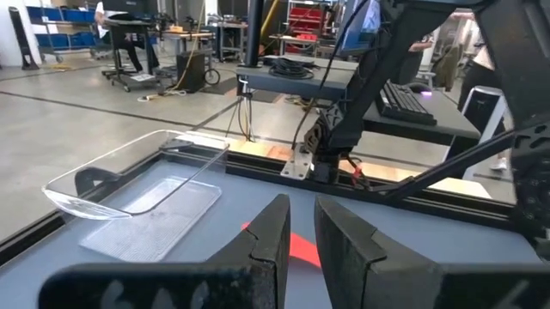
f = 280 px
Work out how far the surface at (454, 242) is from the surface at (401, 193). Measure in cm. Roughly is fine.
11cm
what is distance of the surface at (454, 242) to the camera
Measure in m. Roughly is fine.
0.45m
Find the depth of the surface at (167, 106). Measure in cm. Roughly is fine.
351cm
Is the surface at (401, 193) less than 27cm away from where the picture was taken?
No
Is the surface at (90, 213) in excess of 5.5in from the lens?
Yes
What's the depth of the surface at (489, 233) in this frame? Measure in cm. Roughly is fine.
48cm
